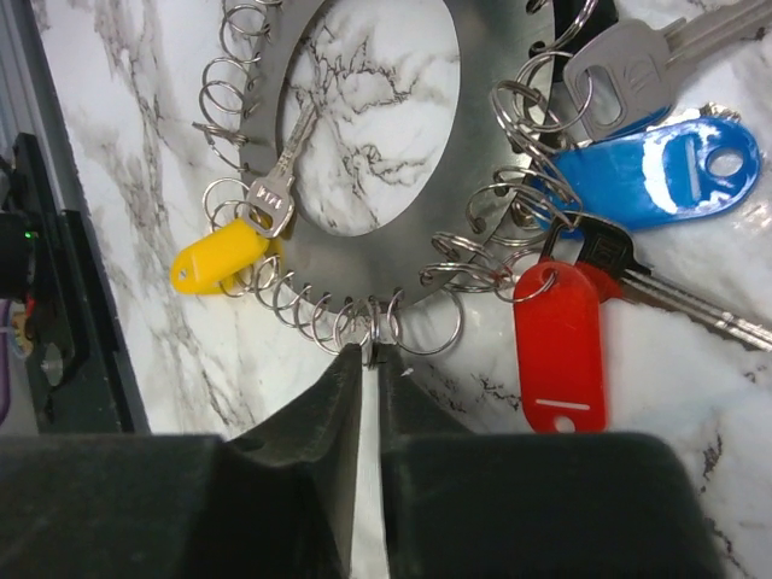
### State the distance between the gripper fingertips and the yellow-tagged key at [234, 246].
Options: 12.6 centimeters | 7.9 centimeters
7.9 centimeters

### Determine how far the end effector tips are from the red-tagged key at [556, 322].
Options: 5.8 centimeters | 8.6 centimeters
5.8 centimeters

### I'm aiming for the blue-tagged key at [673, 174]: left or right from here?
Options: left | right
right

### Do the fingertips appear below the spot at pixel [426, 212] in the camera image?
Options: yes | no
yes

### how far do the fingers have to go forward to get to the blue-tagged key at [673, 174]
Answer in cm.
0.6 centimeters.

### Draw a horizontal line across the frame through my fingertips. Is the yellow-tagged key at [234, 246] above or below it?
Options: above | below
above

